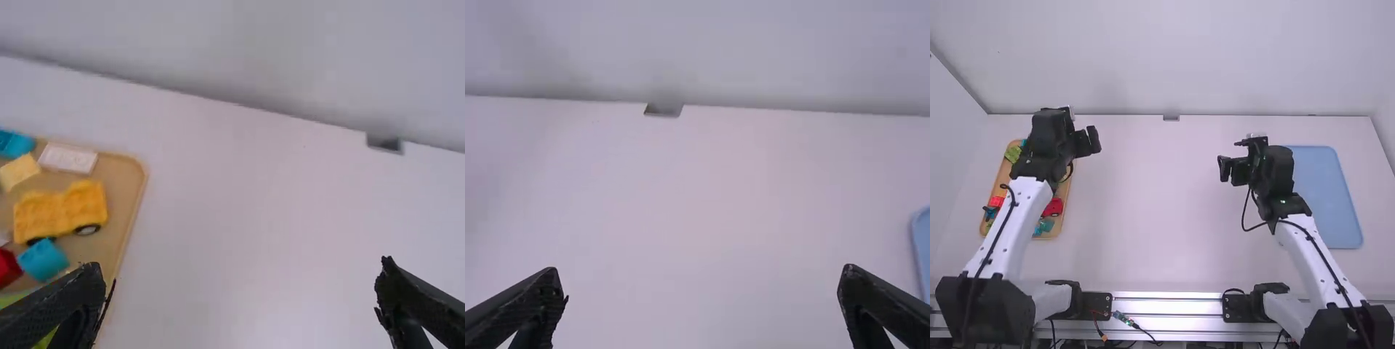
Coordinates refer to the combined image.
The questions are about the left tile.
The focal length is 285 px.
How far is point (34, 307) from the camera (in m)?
0.064
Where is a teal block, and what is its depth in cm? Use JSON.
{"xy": [43, 260], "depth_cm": 29.2}
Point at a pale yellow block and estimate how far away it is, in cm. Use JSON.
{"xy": [18, 172], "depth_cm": 33.4}
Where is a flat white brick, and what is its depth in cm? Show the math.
Location: (67, 157)
Opposite edges: (42, 153), (95, 163)
Span in the image = sqrt((95 - 42)^2 + (163 - 153)^2) = 54 px
Actual span: about 6.8 cm
Distance = focal length * actual span / span in the image = 285 * 6.8 / 54 = 35.9 cm
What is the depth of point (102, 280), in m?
0.094
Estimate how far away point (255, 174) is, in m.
0.409
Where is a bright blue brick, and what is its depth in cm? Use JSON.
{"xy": [14, 144], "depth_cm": 34.9}
